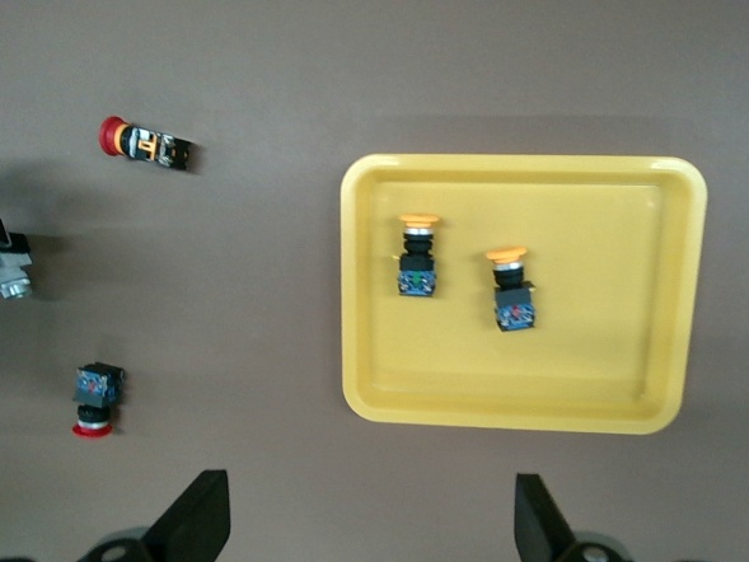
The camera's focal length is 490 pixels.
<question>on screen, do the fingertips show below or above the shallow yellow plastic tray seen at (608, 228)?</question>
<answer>below</answer>
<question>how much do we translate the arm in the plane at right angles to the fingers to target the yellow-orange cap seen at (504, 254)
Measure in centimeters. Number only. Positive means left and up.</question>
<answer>(-10.1, 7.4)</answer>
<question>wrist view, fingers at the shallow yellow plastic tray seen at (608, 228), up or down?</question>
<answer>up</answer>
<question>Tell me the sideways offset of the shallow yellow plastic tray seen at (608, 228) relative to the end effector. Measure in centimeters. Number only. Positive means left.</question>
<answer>-20.6</answer>
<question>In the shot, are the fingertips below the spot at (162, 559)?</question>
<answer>no</answer>
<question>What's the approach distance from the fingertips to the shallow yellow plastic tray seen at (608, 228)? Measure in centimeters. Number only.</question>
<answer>32.3</answer>
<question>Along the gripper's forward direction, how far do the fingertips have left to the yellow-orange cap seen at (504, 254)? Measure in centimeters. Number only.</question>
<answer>30.6</answer>
